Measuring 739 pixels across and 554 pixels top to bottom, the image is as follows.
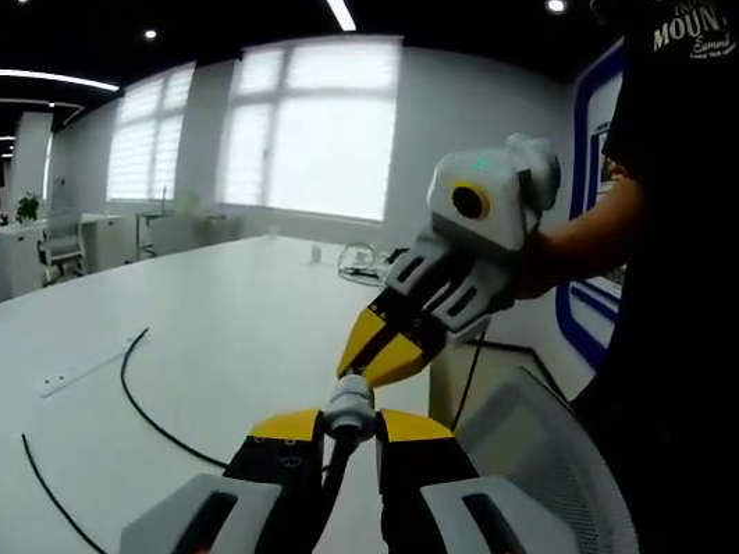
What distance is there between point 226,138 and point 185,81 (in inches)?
50.88

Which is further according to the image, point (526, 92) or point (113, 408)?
point (526, 92)

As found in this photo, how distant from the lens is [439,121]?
217.7 centimetres

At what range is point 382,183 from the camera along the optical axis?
2.450 metres

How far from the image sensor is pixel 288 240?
2.125 m

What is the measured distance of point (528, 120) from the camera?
6.520 ft

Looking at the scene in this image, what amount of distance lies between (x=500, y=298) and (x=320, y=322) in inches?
24.67

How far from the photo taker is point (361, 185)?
8.186 feet

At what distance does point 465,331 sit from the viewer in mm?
181

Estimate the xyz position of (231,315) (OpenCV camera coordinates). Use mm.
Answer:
(-361, 101, 708)

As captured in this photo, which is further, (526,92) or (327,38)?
(327,38)

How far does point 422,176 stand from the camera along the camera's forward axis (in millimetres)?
2309

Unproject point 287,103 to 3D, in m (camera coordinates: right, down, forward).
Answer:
(-0.776, -1.708, 2.445)

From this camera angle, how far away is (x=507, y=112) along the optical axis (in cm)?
201.7

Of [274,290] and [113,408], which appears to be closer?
[113,408]

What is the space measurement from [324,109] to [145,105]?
2976mm

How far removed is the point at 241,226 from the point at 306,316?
2.351 m

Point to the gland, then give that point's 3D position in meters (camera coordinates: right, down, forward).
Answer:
[347, 405], at (-0.008, 0.052, 0.110)
